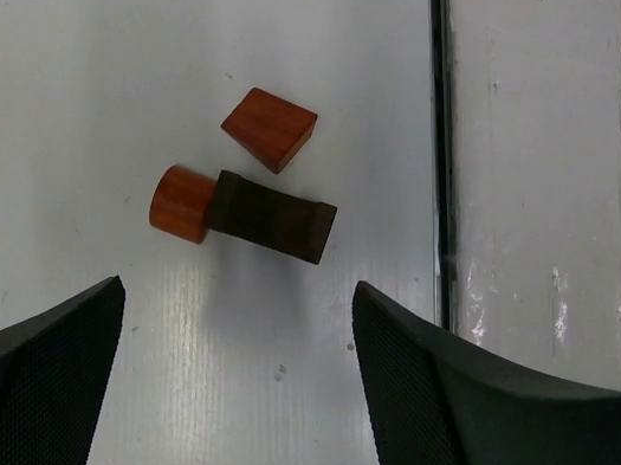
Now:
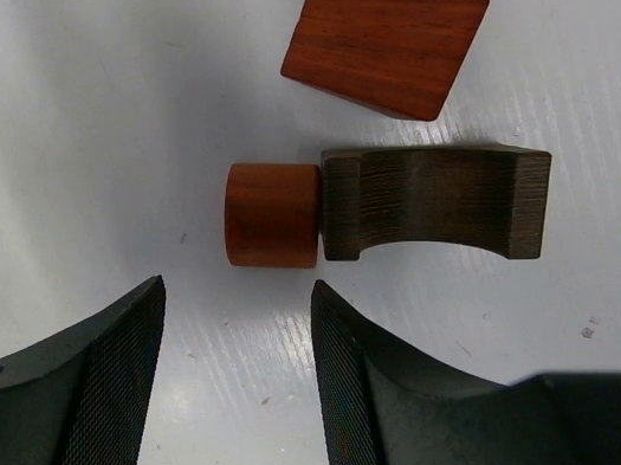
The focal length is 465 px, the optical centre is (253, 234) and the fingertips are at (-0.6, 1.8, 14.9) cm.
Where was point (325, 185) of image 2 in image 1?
[215, 186]
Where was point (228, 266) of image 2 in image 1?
[148, 225]
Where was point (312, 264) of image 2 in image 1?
[198, 241]
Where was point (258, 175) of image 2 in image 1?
[183, 176]
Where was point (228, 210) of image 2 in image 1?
[159, 187]
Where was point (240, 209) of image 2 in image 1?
[166, 190]
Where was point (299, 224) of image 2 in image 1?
[196, 212]
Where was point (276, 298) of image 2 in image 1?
[170, 257]
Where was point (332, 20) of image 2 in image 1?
[255, 107]
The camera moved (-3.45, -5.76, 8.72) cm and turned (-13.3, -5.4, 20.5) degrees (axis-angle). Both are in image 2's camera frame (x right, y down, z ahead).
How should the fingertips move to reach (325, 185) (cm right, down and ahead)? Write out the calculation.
Match in image 1: (215, 186)
Lens distortion: small
Corrected for the turn = (215, 186) rotated by (13.3, 5.4, -20.5) degrees = (223, 85)
Shift in x = 223 − 325 = -102 px
Pixels from centre = 223 − 253 = -30 px
Depth = (focal length × move right − pixels from centre × move ahead) / shift = (465 × (-3.45) − (-30) × 8.72) / (-102) = (-1604.25 − (-261.6)) / (-102) = -1342.65 / (-102) = 13.2 cm
Right of the camera = (x − centre x) × depth / focal length = (325 − 253) × 13.2 / 465 = 2.0 cm
Down from the camera = (y − centre y) × depth / focal length = (185 − 234) × 13.2 / 465 = -1.4 cm
Offset = (right, down, depth) − fingertips = (2.0, -1.4, 13.2) − (-0.6, 1.8, 14.9) = (2.6, -3.2, -1.7) cm
Between the fingers? no
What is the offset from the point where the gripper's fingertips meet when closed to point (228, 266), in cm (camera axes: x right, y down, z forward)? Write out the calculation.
Match in image 1: (148, 225)
Lens distortion: small
Corrected for the turn = (148, 225) rotated by (13.3, 5.4, -20.5) degrees = (175, 148)
Shift in y = 148 − 266 = -118 px
Pixels from centre = 148 − 234 = -86 px
Depth = (focal length × move down − pixels from centre × move ahead) / shift = (465 × (-5.76) − (-86) × 8.72) / (-118) = (-2678.4 − (-749.92)) / (-118) = -1928.48 / (-118) = 16.3 cm
Right of the camera = (x − centre x) × depth / focal length = (228 − 253) × 16.3 / 465 = -0.9 cm
Down from the camera = (y − centre y) × depth / focal length = (266 − 234) × 16.3 / 465 = 1.1 cm
Offset = (right, down, depth) − fingertips = (-0.9, 1.1, 16.3) − (-0.6, 1.8, 14.9) = (-0.3, -0.7, 1.4) cm
Between the fingers? maybe
